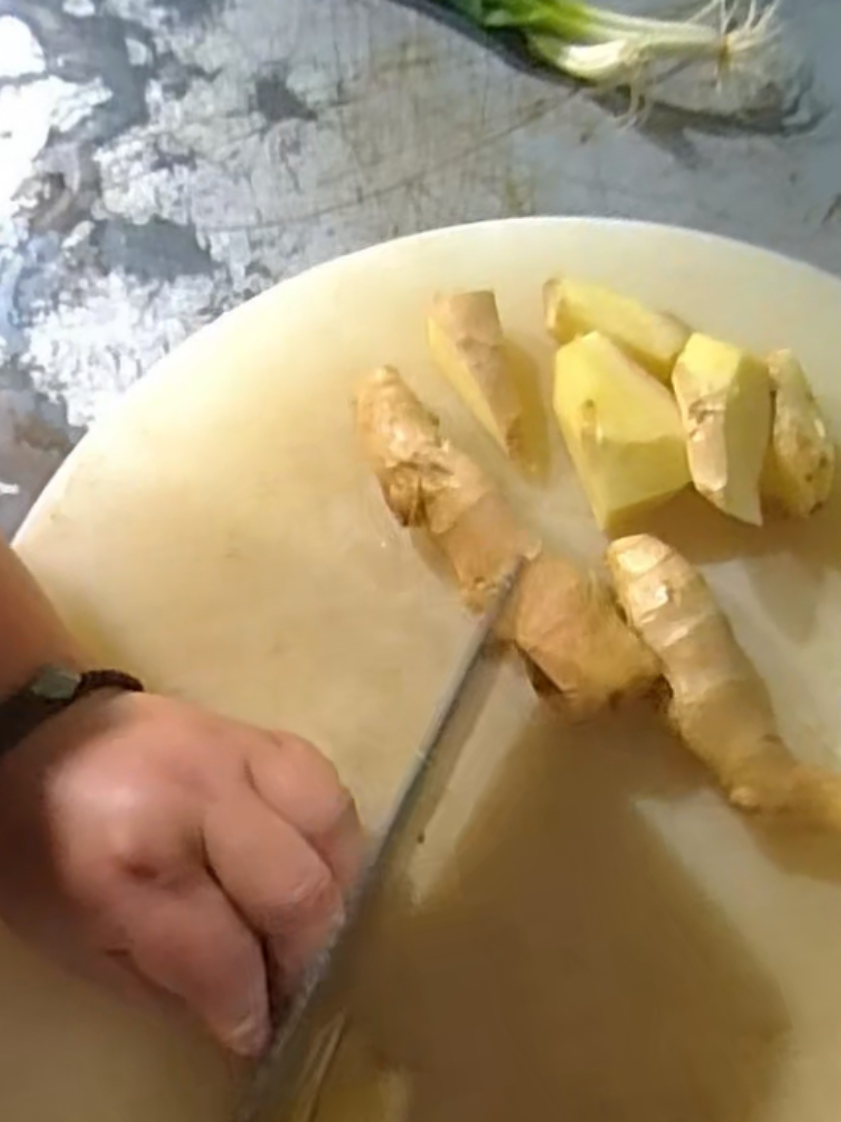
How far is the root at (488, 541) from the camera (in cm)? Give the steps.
Opposite edges: (362, 380), (634, 694)
Physical size ≈ 13.9 cm
Size in pixels = √((634 - 362)² + (694 - 380)²) = 415 px
Focal length ≈ 1000 px
Distance from the camera = focal length × physical size / size in pixels = 1000 × 13.9 / 415 = 33.5 cm
